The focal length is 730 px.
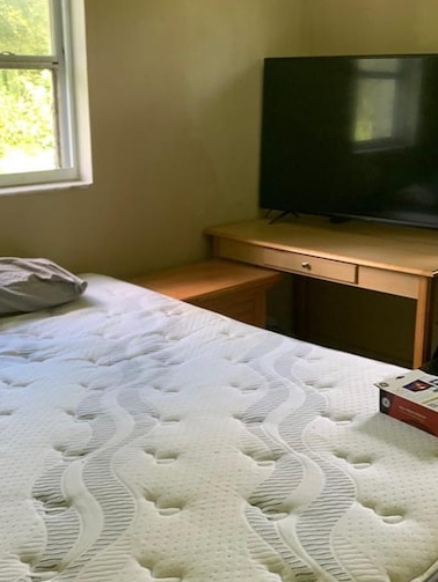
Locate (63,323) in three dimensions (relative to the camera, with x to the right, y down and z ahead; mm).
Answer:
(-540, 113, 2508)

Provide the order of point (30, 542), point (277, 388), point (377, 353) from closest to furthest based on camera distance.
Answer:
point (30, 542)
point (277, 388)
point (377, 353)

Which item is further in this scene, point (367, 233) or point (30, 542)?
point (367, 233)

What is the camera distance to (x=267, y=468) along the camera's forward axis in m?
1.55

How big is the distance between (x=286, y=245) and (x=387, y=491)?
1.94m

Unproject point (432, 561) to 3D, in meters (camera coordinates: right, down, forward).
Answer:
(0.37, 0.47, 1.27)

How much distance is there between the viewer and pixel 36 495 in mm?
1442

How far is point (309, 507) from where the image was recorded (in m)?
1.39

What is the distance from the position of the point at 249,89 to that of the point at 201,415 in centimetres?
233

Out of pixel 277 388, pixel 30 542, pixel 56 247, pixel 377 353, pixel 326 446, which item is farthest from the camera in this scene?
pixel 377 353

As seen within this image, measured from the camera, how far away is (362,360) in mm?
2140

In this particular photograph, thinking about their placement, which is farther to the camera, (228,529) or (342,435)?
(342,435)

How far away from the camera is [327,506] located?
1.40 m

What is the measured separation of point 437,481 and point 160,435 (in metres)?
0.62

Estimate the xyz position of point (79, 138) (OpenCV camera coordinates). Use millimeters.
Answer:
(-606, -663, 3156)

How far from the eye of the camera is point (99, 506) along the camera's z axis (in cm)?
140

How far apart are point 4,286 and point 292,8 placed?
2221 millimetres

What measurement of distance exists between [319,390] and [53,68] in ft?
6.27

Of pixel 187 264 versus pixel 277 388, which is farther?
pixel 187 264

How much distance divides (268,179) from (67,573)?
9.17ft

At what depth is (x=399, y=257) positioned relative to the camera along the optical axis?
3030 mm

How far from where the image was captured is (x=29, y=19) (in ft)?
9.72

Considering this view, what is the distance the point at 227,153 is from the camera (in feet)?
12.0
